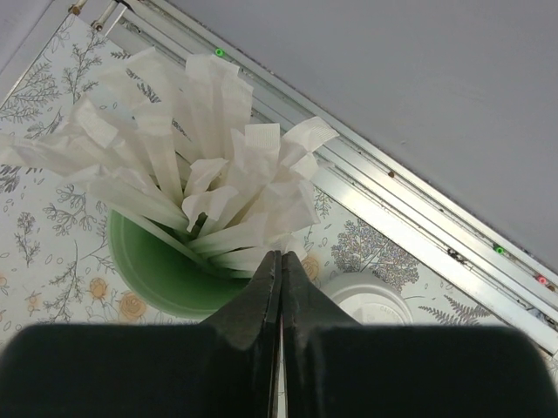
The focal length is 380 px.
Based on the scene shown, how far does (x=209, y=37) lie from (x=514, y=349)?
444mm

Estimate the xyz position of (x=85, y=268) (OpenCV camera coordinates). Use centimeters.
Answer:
(-19.5, 6.0, 38.0)

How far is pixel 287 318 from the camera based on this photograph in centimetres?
8.7

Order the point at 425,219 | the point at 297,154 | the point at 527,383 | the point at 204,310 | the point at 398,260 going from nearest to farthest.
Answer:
1. the point at 527,383
2. the point at 297,154
3. the point at 204,310
4. the point at 398,260
5. the point at 425,219

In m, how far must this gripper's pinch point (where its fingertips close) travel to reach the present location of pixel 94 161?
0.09

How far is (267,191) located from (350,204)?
229 millimetres

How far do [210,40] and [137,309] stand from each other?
296 mm

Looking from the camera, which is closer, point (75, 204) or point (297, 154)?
point (297, 154)

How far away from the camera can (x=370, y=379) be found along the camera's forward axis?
0.100 ft

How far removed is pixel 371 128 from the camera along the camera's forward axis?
1.289 ft

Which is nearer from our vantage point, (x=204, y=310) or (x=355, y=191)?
(x=204, y=310)

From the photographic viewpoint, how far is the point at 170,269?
0.25 meters

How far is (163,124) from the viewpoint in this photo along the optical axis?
0.16 m

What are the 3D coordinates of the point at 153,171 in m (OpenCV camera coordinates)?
(-0.061, -0.018, 0.185)

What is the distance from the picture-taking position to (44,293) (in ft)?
1.25

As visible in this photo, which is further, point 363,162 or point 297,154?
point 363,162

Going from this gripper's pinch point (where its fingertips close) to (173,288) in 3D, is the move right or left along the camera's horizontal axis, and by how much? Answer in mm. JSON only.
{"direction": "left", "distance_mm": 67}

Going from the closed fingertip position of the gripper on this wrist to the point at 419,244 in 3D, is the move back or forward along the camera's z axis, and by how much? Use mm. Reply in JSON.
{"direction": "forward", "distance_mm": 236}

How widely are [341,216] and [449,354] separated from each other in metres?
0.35

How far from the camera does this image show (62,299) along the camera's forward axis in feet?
1.25

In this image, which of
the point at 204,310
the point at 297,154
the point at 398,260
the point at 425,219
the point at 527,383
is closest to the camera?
the point at 527,383

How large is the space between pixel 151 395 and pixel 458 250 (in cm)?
41.7

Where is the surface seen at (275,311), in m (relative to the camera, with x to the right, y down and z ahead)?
(-0.001, 0.025, 0.092)

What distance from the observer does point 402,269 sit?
0.37 m

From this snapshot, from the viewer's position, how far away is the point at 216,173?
6.72 inches

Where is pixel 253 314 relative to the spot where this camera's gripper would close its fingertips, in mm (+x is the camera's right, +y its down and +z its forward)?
(-7, 4, -62)

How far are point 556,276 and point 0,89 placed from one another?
0.63 meters
